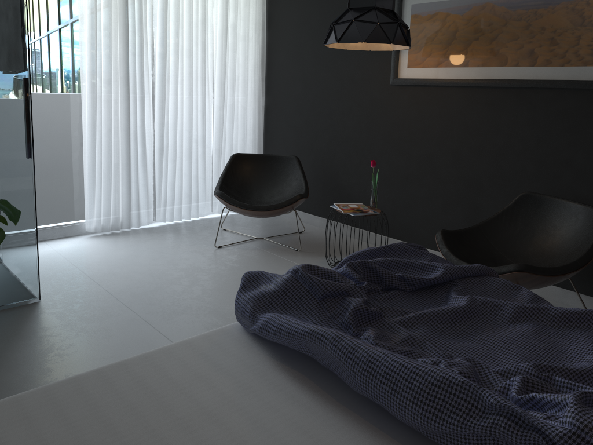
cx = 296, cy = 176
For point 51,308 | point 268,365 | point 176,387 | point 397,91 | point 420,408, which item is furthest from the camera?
point 397,91

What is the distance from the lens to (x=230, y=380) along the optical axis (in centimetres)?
145

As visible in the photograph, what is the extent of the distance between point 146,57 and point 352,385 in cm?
368

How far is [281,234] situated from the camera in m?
4.53

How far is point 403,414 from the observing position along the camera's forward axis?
1187 millimetres

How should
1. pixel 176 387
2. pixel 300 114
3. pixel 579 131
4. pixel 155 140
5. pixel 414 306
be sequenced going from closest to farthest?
1. pixel 176 387
2. pixel 414 306
3. pixel 579 131
4. pixel 155 140
5. pixel 300 114

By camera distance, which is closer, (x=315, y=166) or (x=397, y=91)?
(x=397, y=91)

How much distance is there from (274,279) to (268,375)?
36 centimetres

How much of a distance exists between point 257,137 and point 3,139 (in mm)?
2769

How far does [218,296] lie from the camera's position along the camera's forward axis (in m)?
3.13

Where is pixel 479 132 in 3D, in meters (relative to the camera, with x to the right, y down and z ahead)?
(1.27, -0.30, 3.54)

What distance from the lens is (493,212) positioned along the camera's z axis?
11.5ft

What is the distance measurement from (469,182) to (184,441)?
114 inches

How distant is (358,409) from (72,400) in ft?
2.46

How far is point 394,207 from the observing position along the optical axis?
4145 mm

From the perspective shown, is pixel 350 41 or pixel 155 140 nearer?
pixel 350 41

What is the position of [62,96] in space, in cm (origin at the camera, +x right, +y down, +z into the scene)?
(-186, -64, 407)

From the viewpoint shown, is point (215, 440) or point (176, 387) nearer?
point (215, 440)

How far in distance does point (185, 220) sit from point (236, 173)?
0.78m

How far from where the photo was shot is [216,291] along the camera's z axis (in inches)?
126

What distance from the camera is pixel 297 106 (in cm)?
491

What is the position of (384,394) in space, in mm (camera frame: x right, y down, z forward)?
(209, 520, 1220)

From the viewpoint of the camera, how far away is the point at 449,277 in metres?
1.87
